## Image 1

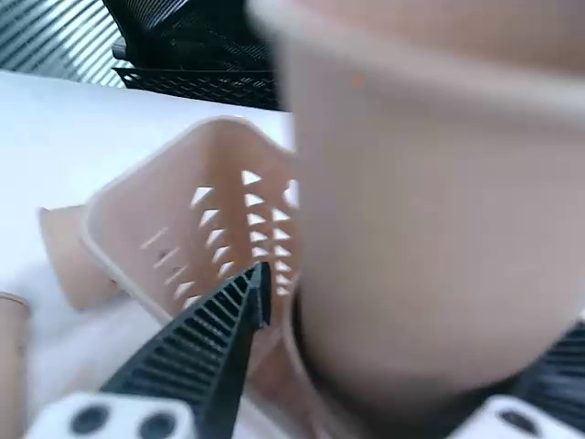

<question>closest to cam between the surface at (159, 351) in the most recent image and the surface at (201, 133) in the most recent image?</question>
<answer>the surface at (159, 351) in the most recent image</answer>
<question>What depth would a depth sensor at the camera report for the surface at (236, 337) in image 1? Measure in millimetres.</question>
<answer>101 millimeters</answer>
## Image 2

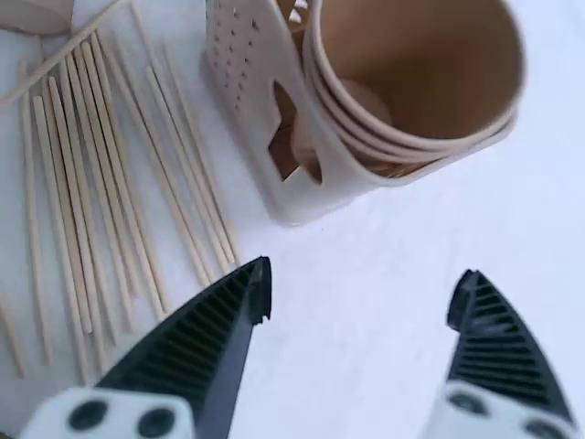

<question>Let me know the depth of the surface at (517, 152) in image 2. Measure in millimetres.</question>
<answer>348 millimeters</answer>
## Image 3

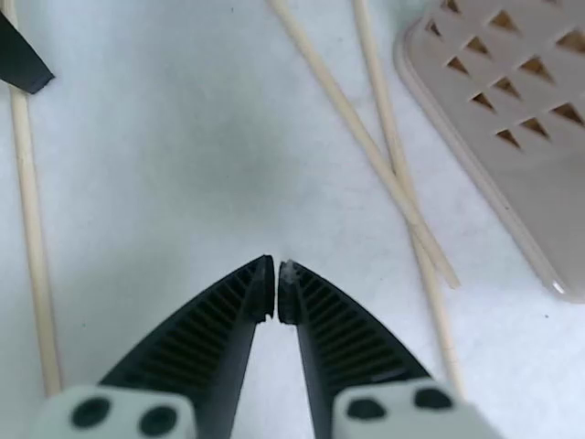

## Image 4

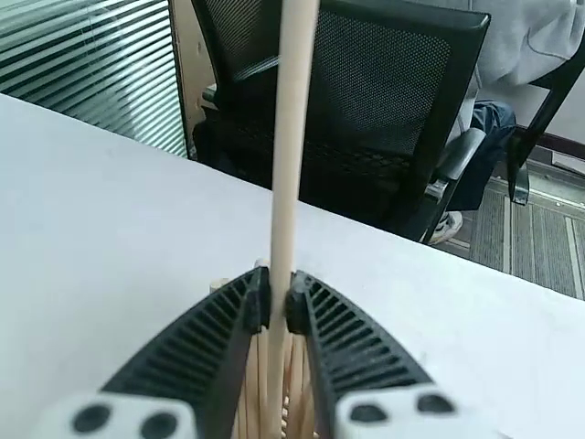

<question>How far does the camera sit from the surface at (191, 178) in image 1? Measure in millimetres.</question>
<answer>206 millimeters</answer>
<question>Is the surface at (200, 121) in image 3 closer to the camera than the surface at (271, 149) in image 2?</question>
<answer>yes</answer>
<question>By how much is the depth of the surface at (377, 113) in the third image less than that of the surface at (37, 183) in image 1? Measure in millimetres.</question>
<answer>199 millimeters</answer>
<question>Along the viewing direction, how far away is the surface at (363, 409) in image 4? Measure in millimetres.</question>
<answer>75 millimeters</answer>
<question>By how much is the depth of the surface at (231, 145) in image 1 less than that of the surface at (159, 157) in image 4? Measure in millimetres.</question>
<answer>327 millimeters</answer>
